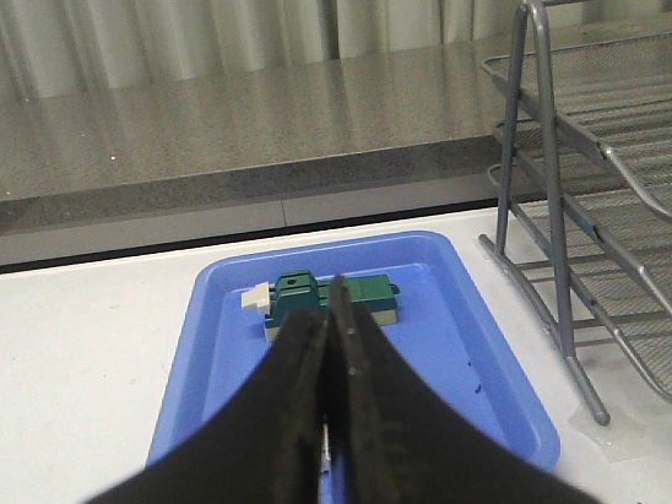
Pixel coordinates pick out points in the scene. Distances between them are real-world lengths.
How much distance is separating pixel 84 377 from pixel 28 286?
0.221m

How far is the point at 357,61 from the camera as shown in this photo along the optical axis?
111.8cm

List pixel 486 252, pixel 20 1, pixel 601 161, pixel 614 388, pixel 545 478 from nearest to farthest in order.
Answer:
pixel 545 478 → pixel 601 161 → pixel 614 388 → pixel 486 252 → pixel 20 1

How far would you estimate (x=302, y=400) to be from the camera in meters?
0.087

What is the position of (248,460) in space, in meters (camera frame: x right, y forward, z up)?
(-0.010, 0.071, -0.024)

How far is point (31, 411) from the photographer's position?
51.1 centimetres

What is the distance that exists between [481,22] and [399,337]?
83.1 cm

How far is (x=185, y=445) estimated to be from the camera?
2.90 inches

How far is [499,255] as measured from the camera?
59.9cm

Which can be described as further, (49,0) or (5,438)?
(49,0)

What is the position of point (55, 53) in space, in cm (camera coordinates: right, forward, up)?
(-53.9, 113.2, 38.2)

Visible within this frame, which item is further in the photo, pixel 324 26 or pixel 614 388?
pixel 324 26

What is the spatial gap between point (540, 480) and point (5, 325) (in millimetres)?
675

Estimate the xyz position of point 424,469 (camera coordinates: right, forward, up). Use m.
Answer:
(0.010, 0.069, -0.024)

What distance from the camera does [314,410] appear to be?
0.094 m

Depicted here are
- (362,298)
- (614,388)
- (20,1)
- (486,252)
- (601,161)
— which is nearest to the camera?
(601,161)

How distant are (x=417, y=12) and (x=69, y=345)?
0.836 metres

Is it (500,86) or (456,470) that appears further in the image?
(500,86)

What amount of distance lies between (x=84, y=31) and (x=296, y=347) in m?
1.205

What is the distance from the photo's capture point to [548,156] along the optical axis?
16.71 inches

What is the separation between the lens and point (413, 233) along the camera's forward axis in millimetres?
632

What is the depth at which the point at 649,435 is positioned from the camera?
414 millimetres

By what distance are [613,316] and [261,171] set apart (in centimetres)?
39.9
